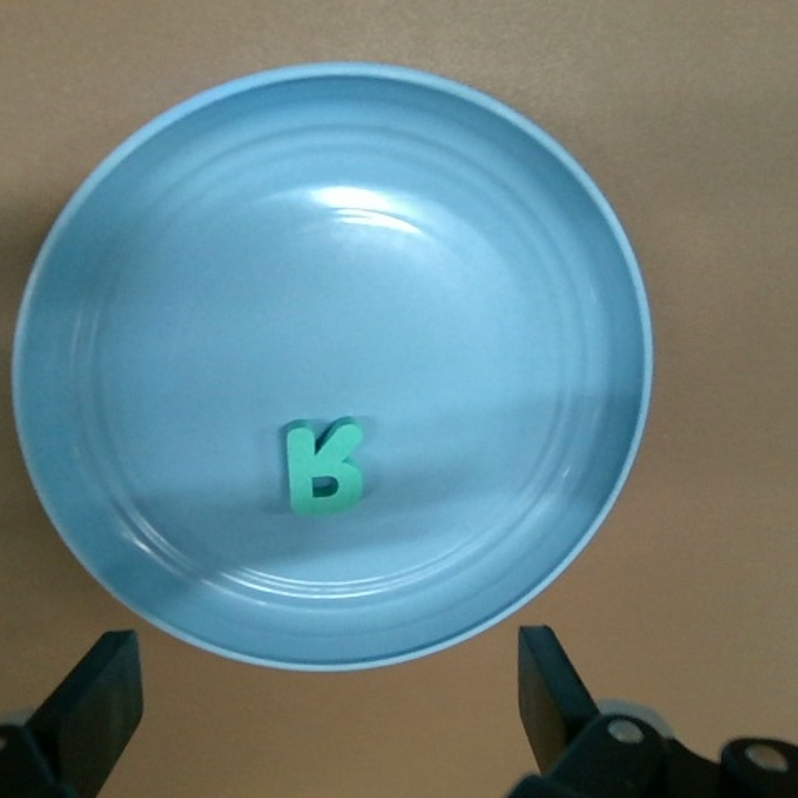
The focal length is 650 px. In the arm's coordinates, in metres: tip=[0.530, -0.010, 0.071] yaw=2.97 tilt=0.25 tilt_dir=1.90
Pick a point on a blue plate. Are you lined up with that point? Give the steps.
Blue plate: at (333, 339)
Spot straight below the gripper: (316, 513)
Error right in the image ≈ 0.008 m
Error up in the image ≈ 0.059 m
Image right, in the arm's axes = (cos(yaw), sin(yaw)) = (cos(2.97), sin(2.97)) = (-0.985, 0.171)
Image up, in the arm's axes = (-sin(yaw), cos(yaw)) = (-0.171, -0.985)
Move = error right × image right + error up × image up = 0.008 × (-0.985, 0.171) + 0.059 × (-0.171, -0.985) = (-0.018, -0.057) m
Goal = tip + move = (0.530, -0.010) + (-0.018, -0.057) = (0.512, -0.067) m
Distance to move = √((-0.018)² + (-0.057)²) = 0.060 m
Lined up (within 0.02 m)? 0.060 ≥ 0.02, so no
